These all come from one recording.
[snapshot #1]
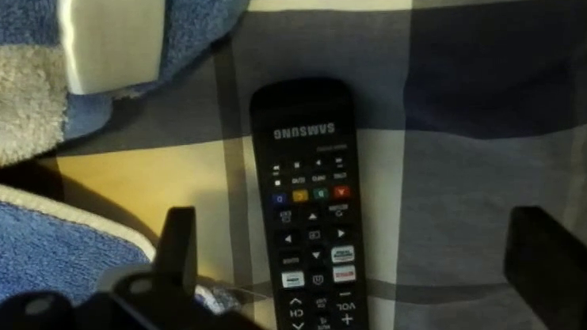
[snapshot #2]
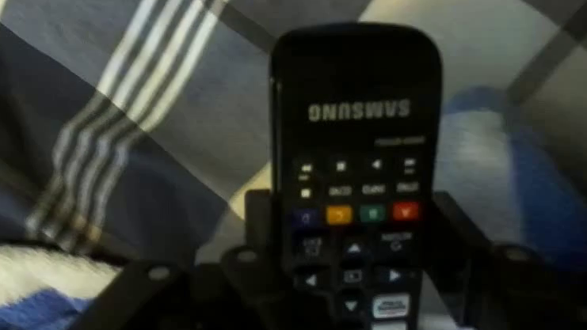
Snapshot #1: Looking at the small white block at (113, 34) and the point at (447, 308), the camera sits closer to the small white block at (113, 34).
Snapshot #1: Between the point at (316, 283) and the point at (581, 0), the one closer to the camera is the point at (581, 0).
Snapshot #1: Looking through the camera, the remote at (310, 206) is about 0.251 m away.
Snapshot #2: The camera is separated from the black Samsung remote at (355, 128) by 0.141 m.
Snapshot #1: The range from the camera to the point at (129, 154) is 0.252 m.
